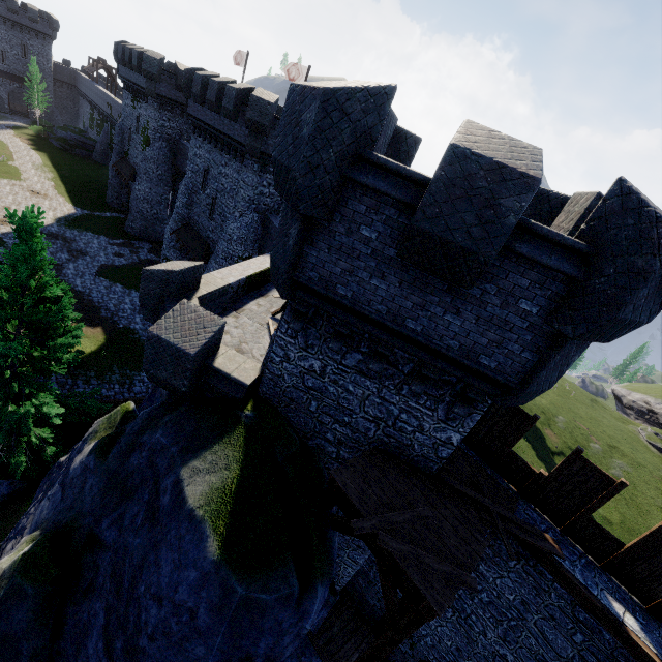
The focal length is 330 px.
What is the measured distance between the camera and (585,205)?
6.77 metres

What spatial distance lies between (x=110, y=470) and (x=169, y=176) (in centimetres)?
3655

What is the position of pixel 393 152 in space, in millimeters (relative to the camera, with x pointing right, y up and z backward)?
(1855, 5290, -9812)

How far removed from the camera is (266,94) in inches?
768

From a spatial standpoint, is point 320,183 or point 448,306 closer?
point 320,183

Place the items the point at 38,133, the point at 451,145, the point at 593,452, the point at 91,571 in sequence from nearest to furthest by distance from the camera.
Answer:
the point at 451,145
the point at 91,571
the point at 593,452
the point at 38,133

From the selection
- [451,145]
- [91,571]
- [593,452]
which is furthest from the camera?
[593,452]

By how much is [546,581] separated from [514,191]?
865 centimetres

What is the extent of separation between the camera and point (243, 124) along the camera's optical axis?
20.7 metres

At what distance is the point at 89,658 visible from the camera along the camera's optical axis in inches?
290

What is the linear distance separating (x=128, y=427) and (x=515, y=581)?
1110cm

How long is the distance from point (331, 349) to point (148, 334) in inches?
179

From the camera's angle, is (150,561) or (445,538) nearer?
(445,538)

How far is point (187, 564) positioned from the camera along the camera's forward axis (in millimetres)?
6555

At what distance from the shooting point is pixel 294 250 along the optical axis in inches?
250

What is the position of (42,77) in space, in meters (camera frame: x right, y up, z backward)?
(-52.79, 46.53, -60.66)

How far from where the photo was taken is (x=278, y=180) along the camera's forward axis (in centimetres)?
619

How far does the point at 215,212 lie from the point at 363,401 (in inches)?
887

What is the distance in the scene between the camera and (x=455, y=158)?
468cm

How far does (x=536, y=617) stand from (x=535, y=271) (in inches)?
327

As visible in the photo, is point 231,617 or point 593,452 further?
point 593,452

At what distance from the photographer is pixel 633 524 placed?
34.1 meters

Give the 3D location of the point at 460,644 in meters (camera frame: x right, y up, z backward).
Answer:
(3.66, -8.86, -9.34)
